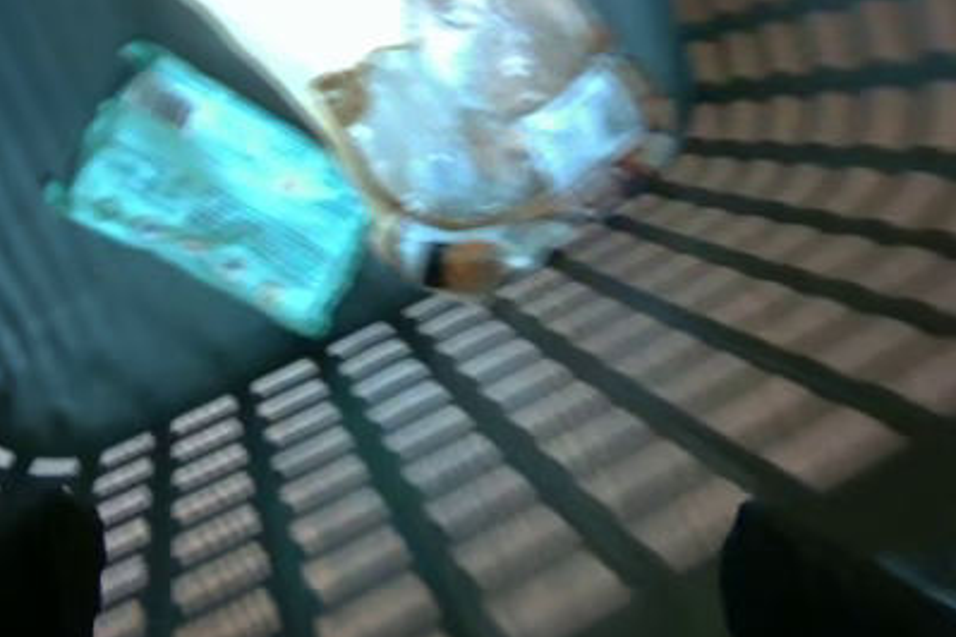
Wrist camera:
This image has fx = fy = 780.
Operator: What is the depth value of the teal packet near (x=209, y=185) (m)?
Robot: 0.312 m
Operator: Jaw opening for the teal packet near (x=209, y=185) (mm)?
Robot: 71 mm
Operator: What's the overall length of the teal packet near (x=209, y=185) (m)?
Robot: 0.119 m
